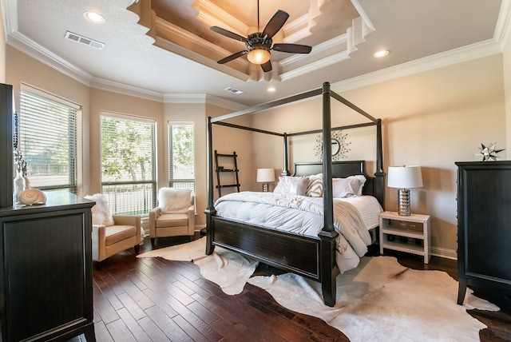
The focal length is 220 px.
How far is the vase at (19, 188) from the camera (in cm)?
165.3
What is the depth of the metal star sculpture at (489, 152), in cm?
237.1
